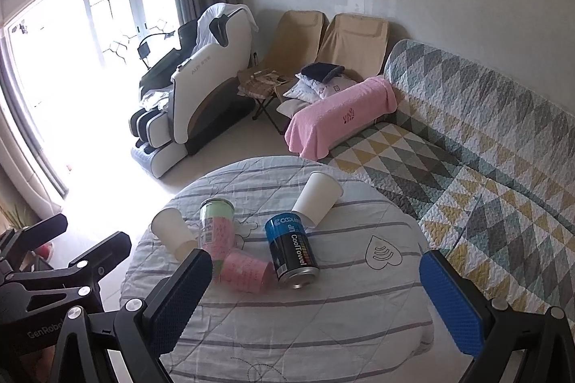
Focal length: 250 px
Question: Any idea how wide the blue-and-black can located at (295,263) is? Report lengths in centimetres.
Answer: 6.0 centimetres

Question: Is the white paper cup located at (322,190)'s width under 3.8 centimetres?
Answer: No

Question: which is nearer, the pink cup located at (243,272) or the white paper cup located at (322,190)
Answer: The pink cup

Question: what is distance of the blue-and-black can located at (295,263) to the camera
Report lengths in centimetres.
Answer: 33.8 centimetres

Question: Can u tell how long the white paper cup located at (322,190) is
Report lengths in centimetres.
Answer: 9.2 centimetres

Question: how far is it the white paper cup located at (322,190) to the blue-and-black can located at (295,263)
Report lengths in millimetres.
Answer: 148 millimetres

